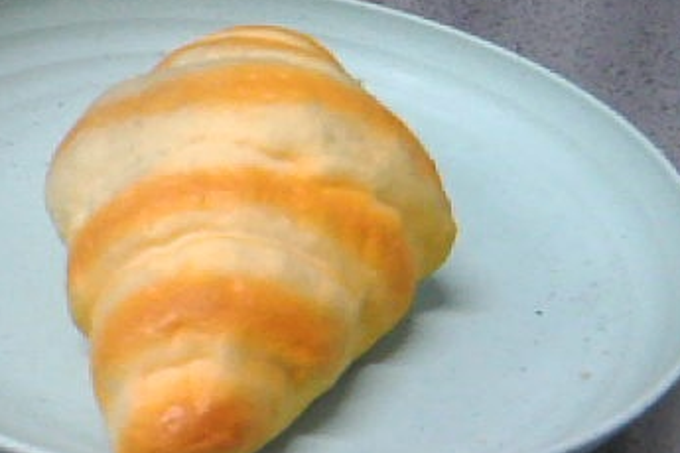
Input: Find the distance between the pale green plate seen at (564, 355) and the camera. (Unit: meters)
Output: 0.211 meters
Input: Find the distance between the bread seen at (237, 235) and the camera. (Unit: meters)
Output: 0.169 meters
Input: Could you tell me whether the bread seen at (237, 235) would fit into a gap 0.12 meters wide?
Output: yes
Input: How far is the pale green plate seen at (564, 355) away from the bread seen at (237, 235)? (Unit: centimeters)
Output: 8.3 centimeters
